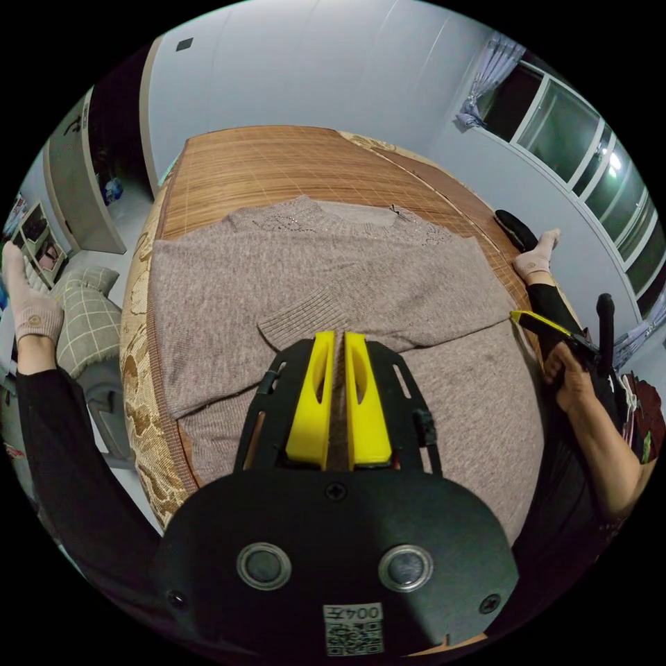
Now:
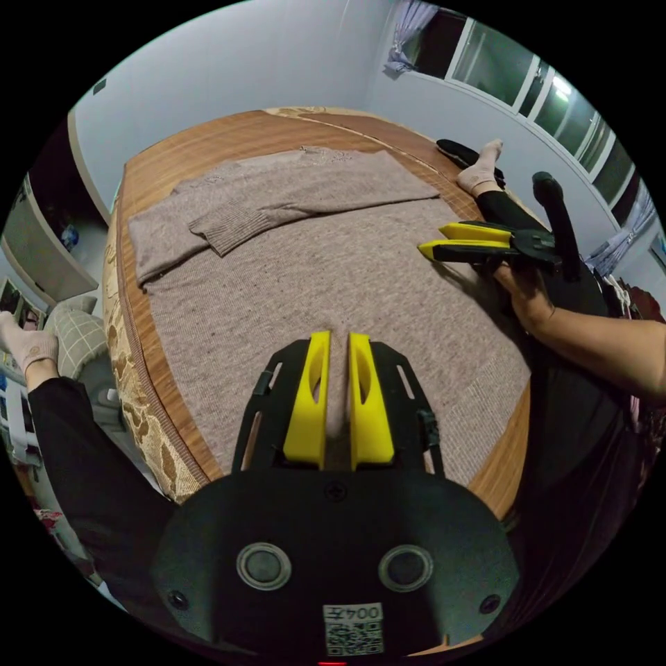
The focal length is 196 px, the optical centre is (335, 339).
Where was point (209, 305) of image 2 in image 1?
hidden
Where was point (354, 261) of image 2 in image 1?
[456, 430]
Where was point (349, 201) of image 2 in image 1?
[454, 325]
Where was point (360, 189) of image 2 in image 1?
[462, 303]
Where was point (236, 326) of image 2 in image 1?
hidden
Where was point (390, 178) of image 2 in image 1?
[483, 285]
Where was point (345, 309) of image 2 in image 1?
hidden
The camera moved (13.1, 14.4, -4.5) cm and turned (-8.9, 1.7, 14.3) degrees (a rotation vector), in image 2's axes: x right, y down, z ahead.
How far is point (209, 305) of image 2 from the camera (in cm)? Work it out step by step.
Same point in image 1: hidden, so can't triangulate
Depth by eye ≈ 19.5 cm
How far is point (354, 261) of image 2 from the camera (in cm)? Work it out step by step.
Same point in image 1: (456, 430)
Lens distortion: too large to triangulate
Depth by eye ≈ 25.3 cm
